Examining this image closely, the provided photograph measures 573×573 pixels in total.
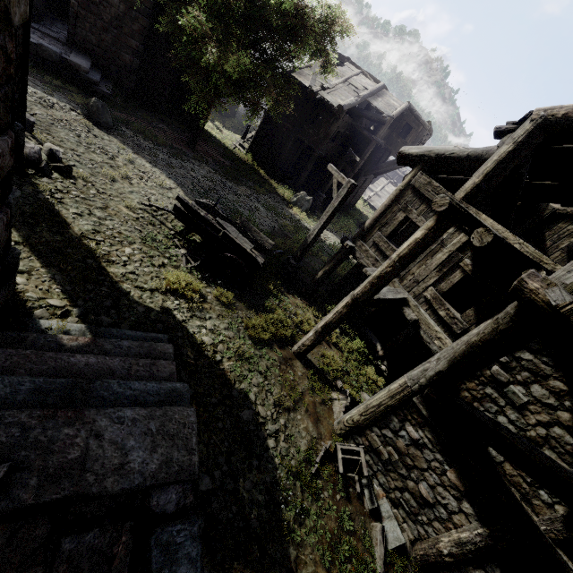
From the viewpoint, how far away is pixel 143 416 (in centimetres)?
332

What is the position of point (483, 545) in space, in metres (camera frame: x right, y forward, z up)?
(3.27, 4.75, -4.30)

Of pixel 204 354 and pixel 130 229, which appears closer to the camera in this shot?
pixel 204 354

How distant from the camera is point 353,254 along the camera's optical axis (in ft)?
32.2

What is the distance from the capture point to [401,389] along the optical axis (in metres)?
5.83

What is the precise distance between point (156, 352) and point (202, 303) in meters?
2.53

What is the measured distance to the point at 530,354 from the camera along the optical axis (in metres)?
4.58

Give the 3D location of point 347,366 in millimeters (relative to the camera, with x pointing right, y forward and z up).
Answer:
(2040, 9531, -2666)

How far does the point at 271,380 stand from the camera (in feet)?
22.6

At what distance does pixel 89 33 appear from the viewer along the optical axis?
15188 millimetres

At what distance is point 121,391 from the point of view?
144 inches

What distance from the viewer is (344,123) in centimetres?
2106

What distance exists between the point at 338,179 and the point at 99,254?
7537 millimetres

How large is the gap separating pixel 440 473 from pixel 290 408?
313cm

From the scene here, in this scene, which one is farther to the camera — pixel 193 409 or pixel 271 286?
pixel 271 286

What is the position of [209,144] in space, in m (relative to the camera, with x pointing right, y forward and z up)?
(-5.47, 20.48, 10.15)

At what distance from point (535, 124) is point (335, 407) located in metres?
7.01

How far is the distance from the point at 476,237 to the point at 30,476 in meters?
6.43

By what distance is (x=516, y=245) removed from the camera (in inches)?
183

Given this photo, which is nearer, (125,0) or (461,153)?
(461,153)

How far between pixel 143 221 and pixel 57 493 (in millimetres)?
7567

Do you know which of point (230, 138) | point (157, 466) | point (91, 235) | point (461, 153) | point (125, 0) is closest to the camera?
point (157, 466)

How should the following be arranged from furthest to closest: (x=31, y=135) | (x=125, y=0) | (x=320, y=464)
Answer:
(x=125, y=0)
(x=31, y=135)
(x=320, y=464)
